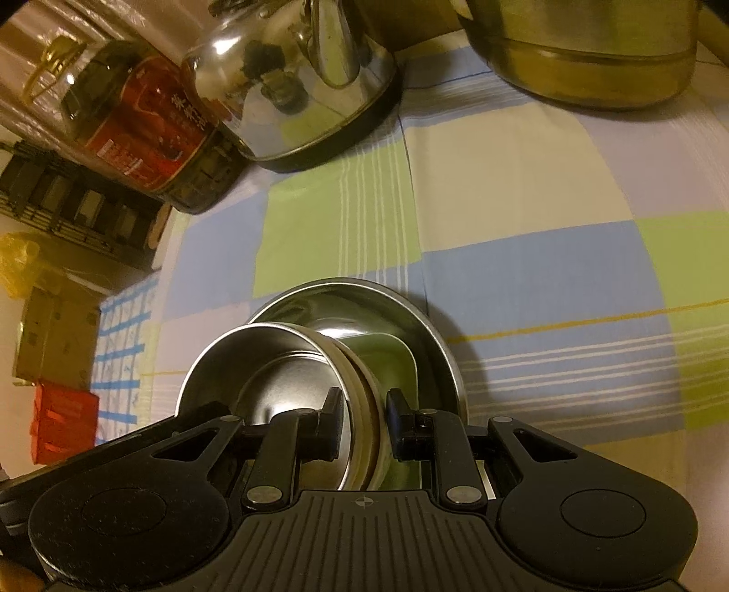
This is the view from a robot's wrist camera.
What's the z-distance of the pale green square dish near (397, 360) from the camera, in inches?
9.1 inches
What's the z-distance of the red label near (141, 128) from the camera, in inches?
11.8 inches
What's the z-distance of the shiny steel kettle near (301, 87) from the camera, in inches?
10.9 inches
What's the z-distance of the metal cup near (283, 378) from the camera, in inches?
7.1 inches
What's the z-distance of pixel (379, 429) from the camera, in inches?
5.1 inches
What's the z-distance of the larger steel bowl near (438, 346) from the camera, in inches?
8.0 inches
